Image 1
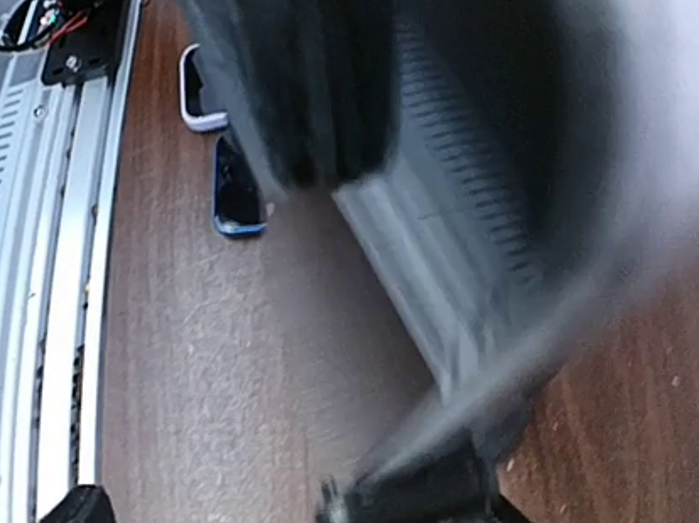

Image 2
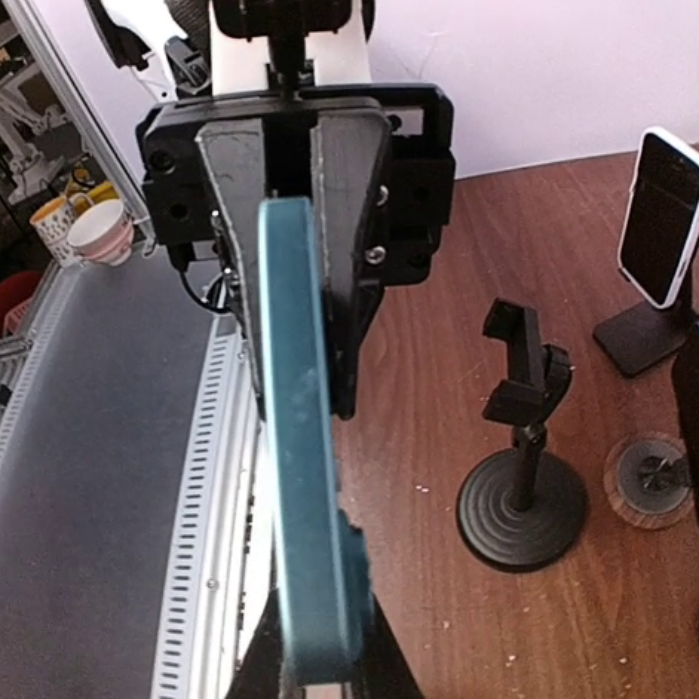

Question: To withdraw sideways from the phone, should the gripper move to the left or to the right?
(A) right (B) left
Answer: (B) left

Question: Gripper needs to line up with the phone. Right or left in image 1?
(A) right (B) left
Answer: (B) left

